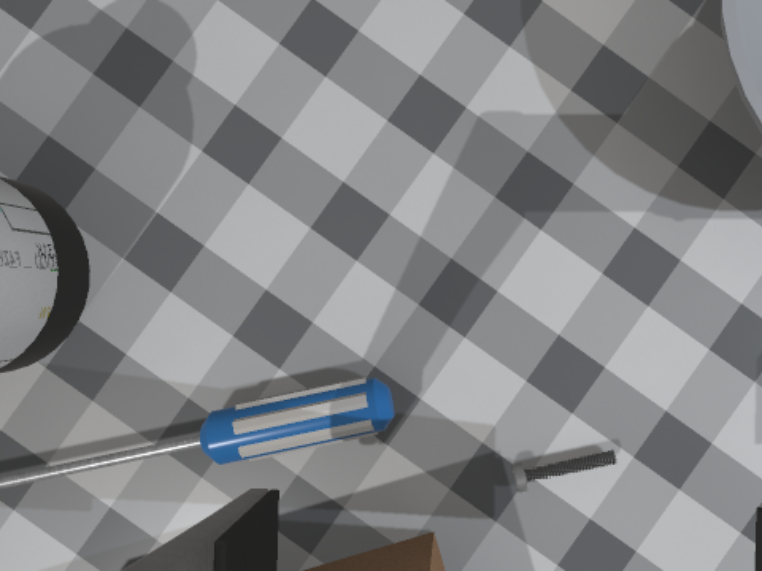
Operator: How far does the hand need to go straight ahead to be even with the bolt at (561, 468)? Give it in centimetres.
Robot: 4.2
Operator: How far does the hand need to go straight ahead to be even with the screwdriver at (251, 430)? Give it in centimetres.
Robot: 2.9
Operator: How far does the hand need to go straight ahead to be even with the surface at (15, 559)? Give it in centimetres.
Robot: 4.0
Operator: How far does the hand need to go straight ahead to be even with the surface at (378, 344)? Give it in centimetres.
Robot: 4.5
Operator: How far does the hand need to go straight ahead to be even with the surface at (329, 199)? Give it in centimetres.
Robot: 4.5
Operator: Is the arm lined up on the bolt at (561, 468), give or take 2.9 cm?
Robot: yes
